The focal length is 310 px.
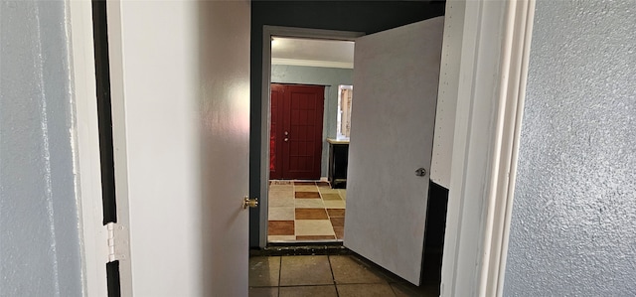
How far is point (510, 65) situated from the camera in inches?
19.3

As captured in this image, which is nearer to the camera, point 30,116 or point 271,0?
point 30,116

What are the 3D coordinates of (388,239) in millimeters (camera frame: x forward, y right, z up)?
(2367, 532, -694)

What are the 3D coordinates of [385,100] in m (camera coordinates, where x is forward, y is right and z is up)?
(2.30, 0.50, 0.35)

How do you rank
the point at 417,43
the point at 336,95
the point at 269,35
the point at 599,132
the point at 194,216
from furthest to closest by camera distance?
1. the point at 336,95
2. the point at 269,35
3. the point at 417,43
4. the point at 194,216
5. the point at 599,132

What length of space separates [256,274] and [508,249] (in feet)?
7.11

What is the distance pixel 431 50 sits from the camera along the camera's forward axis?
1990 millimetres

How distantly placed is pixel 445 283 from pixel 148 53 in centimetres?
75

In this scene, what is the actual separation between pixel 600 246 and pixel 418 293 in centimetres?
184

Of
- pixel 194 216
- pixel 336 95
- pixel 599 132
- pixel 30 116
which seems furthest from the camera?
pixel 336 95

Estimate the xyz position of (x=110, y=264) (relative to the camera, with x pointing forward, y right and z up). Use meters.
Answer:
(0.58, -0.38, -0.22)

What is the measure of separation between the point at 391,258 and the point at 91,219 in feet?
7.14

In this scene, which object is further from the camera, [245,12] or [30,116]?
[245,12]

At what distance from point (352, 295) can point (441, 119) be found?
66.8 inches

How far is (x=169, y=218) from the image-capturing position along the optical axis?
703mm

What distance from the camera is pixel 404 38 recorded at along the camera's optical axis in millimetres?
2146

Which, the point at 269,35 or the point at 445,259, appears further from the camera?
the point at 269,35

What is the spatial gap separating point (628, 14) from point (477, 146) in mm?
354

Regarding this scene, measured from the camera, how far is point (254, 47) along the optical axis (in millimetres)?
2492

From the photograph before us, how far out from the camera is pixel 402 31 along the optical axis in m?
2.16

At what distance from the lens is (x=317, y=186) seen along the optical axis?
524cm

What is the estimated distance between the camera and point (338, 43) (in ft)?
11.5

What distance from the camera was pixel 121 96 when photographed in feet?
1.82
